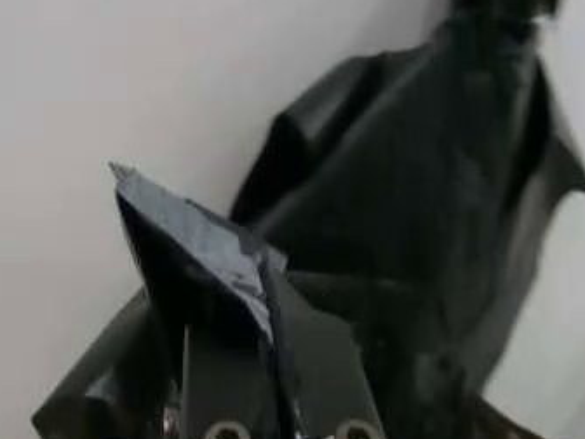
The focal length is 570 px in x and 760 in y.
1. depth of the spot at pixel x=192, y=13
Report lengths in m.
approximately 0.277 m
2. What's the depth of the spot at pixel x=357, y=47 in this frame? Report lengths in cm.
approximately 32.1 cm
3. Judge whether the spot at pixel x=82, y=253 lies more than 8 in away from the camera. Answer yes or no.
yes
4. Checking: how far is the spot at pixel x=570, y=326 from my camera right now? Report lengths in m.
approximately 0.472 m
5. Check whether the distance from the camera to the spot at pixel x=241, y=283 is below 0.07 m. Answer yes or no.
no
